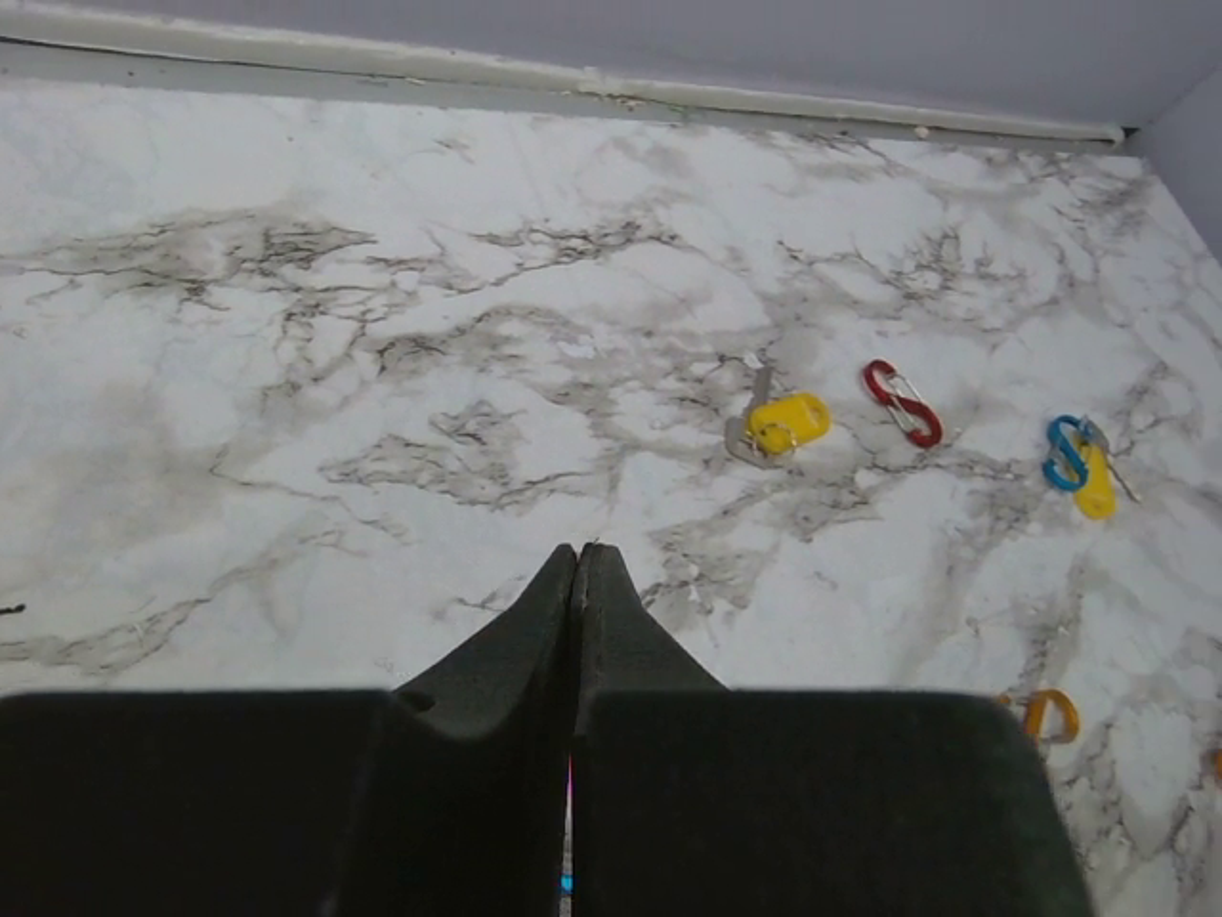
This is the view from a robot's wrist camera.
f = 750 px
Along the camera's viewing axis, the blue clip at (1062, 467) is 15.8 in out.
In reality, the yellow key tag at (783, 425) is 0.8 in wide.
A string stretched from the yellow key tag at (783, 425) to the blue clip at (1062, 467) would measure 7.3 in.
